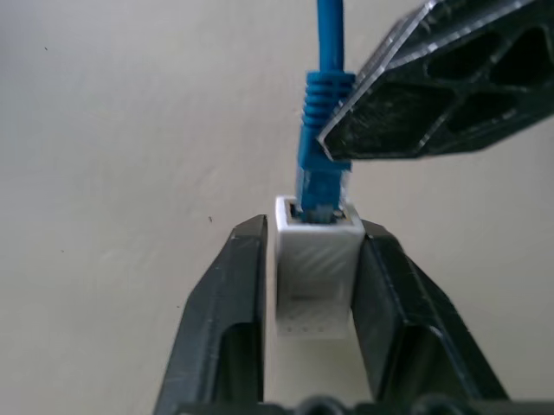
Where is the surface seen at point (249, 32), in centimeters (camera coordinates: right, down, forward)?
(-1.1, -7.4, 14.1)

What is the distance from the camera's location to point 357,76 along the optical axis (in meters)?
0.07

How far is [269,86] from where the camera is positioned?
135 mm

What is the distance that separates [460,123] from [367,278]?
36 mm

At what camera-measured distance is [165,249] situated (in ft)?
0.38

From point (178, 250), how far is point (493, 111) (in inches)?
3.78

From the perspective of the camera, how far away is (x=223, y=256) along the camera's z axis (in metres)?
0.07

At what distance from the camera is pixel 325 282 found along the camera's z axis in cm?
8.4

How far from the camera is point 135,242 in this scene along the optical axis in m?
0.12

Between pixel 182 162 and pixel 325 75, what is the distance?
2.87 inches

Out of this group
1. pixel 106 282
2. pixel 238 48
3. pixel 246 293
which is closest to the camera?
pixel 246 293

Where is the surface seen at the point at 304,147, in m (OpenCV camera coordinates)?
(0.006, -0.013, 0.074)

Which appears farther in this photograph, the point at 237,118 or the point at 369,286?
the point at 237,118

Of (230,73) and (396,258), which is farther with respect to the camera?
(230,73)

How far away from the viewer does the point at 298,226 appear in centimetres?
7.8

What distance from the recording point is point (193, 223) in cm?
11.9

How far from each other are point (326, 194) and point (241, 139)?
6.0cm

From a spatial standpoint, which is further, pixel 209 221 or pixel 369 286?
pixel 209 221

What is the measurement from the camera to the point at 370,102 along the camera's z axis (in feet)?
0.20

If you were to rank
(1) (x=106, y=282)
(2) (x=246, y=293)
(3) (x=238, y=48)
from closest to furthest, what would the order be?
1. (2) (x=246, y=293)
2. (1) (x=106, y=282)
3. (3) (x=238, y=48)

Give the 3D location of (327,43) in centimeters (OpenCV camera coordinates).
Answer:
(1.0, -3.4, 6.9)
